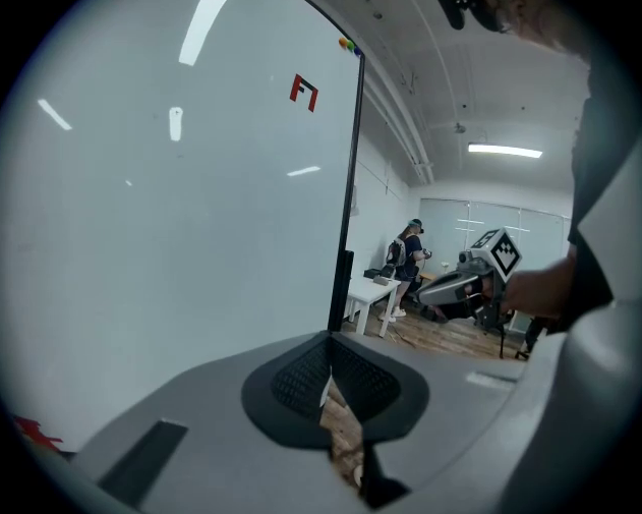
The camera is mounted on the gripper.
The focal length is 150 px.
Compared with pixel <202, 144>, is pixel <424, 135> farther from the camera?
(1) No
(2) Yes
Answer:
(2) Yes
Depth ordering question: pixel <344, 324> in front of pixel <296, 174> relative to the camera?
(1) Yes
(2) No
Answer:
(2) No
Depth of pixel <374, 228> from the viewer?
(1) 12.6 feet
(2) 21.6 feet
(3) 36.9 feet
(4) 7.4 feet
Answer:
(4) 7.4 feet
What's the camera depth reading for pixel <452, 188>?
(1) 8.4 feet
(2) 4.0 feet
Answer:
(1) 8.4 feet
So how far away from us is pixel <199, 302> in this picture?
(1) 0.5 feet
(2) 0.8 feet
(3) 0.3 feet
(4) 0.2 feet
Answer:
(1) 0.5 feet
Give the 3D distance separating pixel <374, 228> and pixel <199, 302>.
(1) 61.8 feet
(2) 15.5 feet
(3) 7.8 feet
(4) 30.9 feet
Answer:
(3) 7.8 feet
